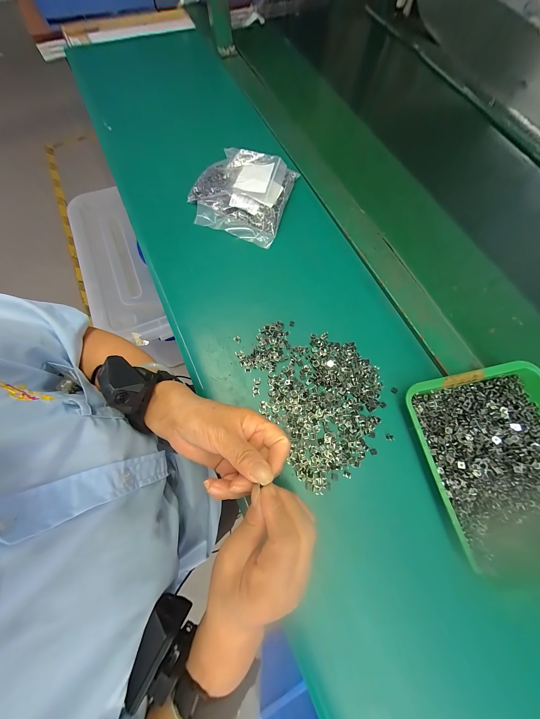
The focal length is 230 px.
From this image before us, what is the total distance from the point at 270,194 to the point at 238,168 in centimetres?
7.1

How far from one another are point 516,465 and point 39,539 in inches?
16.90

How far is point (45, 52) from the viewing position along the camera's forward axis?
56.5 cm

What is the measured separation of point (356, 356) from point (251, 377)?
142 millimetres

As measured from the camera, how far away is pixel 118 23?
1.755 ft

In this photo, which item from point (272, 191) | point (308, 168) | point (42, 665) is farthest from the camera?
point (308, 168)

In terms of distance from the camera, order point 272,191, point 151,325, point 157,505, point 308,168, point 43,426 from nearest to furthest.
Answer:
point 43,426
point 157,505
point 272,191
point 151,325
point 308,168

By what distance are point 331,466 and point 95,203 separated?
1.083 meters

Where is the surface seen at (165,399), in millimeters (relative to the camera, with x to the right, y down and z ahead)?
(-107, 41, 239)

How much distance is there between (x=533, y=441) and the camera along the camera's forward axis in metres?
0.262

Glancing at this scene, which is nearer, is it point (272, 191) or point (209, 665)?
point (209, 665)

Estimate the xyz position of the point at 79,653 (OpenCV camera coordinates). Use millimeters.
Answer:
(-118, 182, 144)

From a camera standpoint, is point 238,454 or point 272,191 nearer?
point 238,454

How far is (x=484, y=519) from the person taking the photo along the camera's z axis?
24.6 cm

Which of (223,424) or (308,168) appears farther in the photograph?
(308,168)

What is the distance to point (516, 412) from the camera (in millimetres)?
271

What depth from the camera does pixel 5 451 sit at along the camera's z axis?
0.485 feet

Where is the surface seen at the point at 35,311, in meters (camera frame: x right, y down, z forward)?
(-0.248, -0.050, 0.248)

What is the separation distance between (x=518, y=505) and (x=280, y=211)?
477 mm

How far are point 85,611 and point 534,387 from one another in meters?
0.482

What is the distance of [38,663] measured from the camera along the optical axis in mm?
130

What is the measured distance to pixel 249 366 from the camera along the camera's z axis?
0.989ft

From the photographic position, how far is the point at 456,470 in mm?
260
